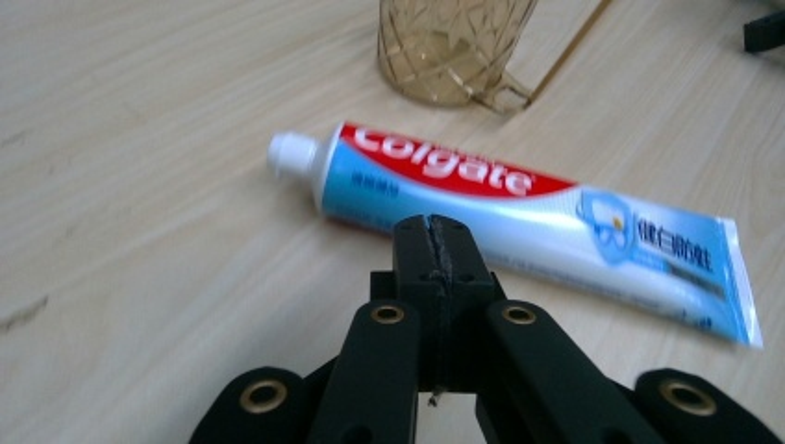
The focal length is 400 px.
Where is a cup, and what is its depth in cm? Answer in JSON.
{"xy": [448, 45], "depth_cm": 18.9}
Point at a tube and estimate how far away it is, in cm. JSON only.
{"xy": [519, 208], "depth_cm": 15.5}
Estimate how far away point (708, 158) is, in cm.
22.8
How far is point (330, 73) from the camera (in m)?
0.223
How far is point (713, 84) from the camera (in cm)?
26.8
